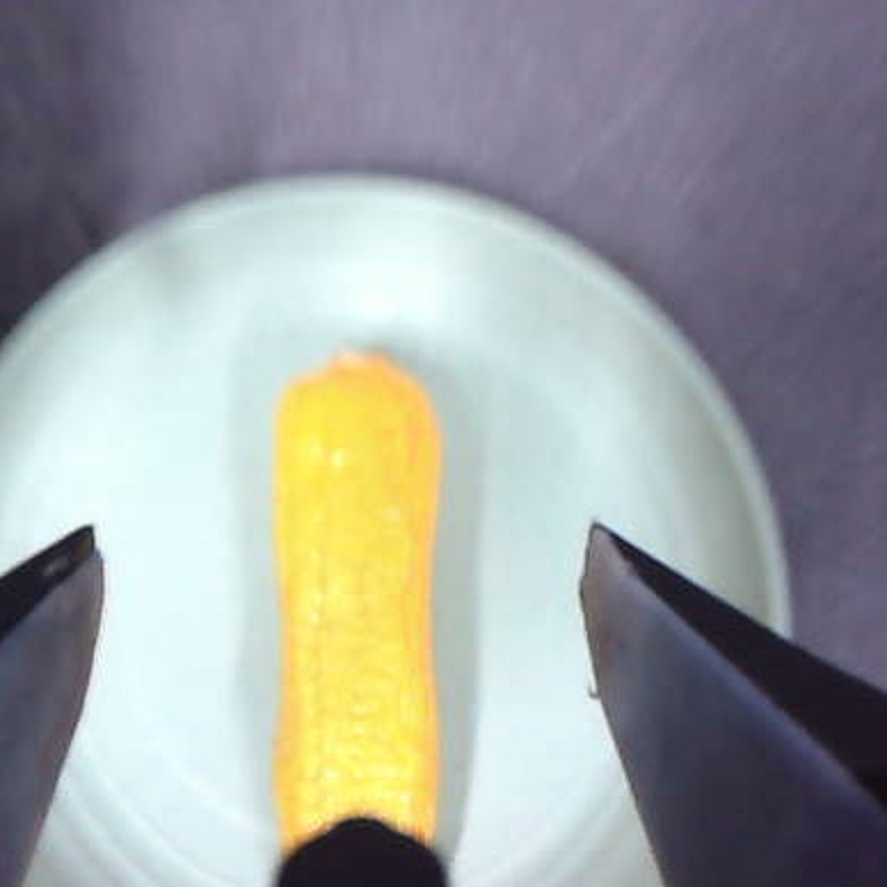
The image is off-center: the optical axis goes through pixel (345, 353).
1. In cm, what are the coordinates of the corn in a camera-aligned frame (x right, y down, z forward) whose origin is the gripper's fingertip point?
[0.3, 2.5, 8.9]
